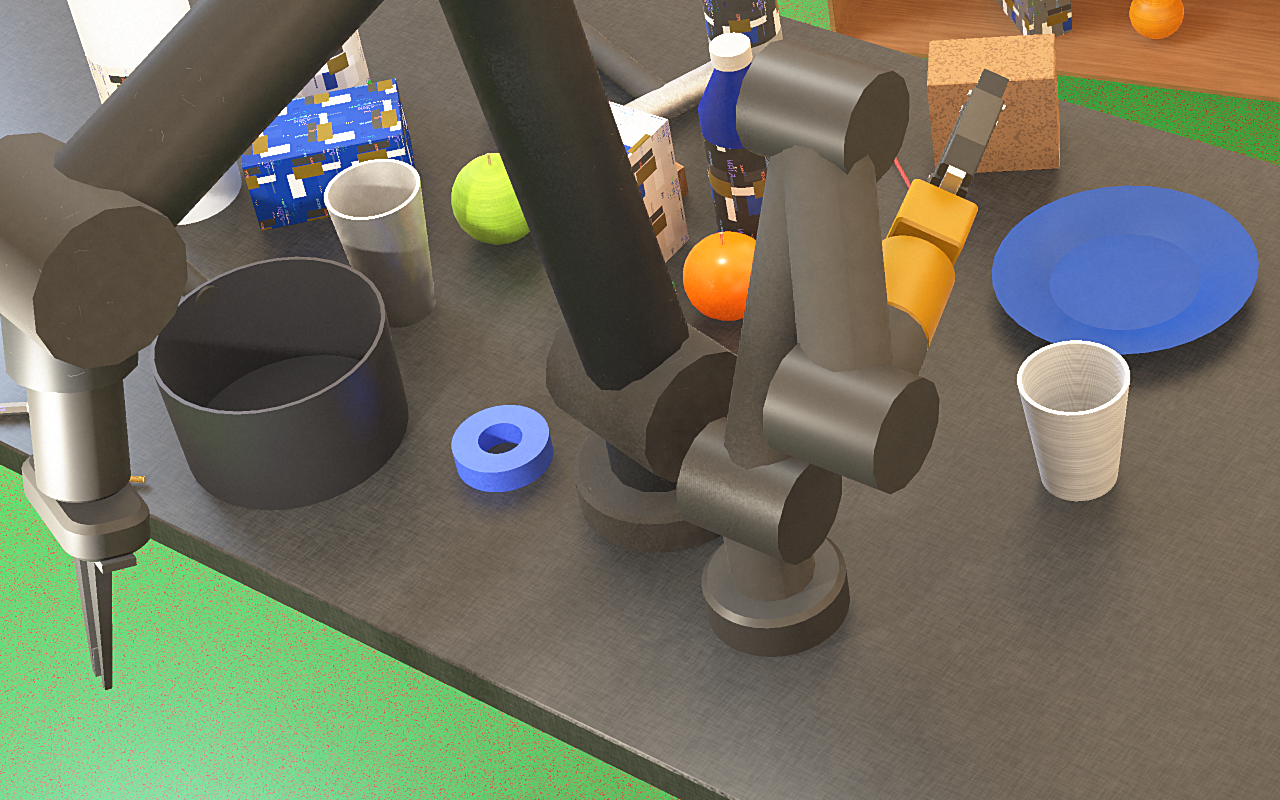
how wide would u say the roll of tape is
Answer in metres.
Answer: The breadth of the roll of tape is about 0.07 m.
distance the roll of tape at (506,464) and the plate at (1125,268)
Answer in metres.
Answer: The distance of the roll of tape at (506,464) from the plate at (1125,268) is about 0.48 m.
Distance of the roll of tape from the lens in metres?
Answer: The roll of tape sits 1.98 m from the camera.
